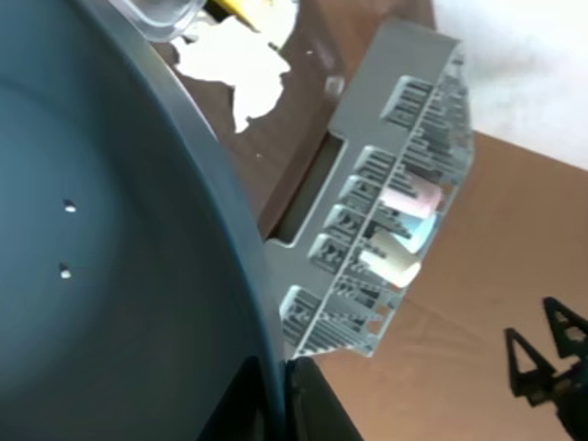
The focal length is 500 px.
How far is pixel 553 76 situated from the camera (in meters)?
0.788

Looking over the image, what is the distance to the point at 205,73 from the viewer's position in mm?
370

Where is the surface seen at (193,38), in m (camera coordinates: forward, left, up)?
(0.334, 0.070, 0.125)

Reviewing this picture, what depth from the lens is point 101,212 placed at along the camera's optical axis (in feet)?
0.370

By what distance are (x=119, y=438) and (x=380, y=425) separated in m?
1.060

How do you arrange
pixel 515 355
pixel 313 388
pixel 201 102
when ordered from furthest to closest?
pixel 515 355
pixel 201 102
pixel 313 388

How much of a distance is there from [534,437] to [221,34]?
1.005 metres

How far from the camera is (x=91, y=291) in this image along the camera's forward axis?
0.121 metres

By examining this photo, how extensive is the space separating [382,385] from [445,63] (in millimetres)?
750

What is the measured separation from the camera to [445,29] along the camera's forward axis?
0.805m

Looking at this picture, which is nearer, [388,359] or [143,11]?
[143,11]

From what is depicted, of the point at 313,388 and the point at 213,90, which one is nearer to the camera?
the point at 313,388

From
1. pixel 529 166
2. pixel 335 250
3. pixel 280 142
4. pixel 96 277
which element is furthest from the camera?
pixel 529 166

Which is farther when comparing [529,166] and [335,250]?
[529,166]

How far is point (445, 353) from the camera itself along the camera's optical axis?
106.8 cm

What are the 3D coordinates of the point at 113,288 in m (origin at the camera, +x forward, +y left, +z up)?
(0.119, 0.044, -0.016)

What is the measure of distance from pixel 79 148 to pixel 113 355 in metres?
0.053

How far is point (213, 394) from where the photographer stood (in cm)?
11.4

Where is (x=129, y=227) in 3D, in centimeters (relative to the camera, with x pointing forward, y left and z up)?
(11.2, 3.8, -0.2)

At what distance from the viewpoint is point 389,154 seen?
0.588 metres

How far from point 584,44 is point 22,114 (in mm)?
767

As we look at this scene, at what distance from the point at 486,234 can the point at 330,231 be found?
609mm

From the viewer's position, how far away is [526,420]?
1.001m
